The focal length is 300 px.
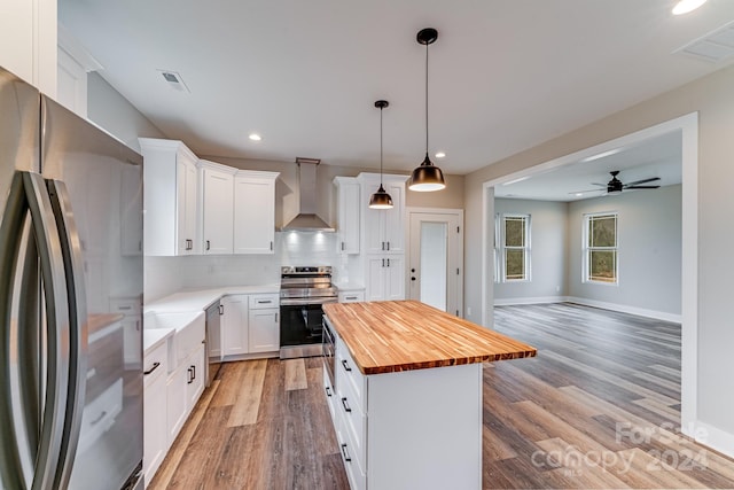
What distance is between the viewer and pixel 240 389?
3072 mm

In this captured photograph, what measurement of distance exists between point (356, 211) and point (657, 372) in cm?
422

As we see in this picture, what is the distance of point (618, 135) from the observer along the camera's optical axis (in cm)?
285

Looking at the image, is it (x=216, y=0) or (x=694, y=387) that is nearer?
(x=216, y=0)

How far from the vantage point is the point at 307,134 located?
350 cm

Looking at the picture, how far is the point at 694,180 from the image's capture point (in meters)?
2.30

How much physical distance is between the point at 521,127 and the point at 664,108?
1.13 metres

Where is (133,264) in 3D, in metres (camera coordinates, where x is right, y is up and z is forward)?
(-0.85, -0.07, 1.08)

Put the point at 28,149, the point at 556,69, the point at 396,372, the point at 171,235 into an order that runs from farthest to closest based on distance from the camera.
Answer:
the point at 171,235
the point at 556,69
the point at 396,372
the point at 28,149

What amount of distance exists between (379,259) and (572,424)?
110 inches

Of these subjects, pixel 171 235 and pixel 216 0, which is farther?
pixel 171 235

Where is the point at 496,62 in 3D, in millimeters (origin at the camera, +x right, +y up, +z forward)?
(927, 1310, 2123)

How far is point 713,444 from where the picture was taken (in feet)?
7.14

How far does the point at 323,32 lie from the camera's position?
1847 mm

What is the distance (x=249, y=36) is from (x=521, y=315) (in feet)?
22.2

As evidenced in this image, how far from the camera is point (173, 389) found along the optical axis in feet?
7.17

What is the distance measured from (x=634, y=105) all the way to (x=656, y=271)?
206 inches

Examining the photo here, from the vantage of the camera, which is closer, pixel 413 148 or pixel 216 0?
pixel 216 0

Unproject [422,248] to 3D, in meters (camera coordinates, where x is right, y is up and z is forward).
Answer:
(0.99, -0.06, 5.23)

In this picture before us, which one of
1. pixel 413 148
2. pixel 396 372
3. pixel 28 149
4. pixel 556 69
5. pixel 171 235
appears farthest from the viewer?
pixel 413 148

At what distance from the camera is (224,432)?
7.78ft

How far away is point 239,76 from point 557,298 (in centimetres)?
874

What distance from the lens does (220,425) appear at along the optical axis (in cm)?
246
